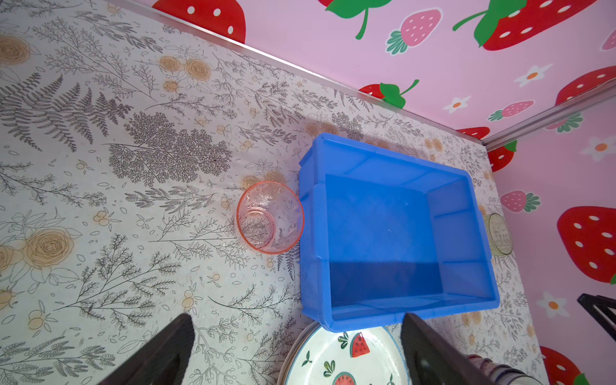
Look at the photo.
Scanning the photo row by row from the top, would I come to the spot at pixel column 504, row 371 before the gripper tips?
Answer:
No.
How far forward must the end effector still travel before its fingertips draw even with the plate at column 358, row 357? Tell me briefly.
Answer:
Roughly 12.7cm.
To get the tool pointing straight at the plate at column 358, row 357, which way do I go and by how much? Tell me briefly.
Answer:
Slide 9.0cm right and 24.8cm down.
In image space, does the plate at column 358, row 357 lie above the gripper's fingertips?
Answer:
No.
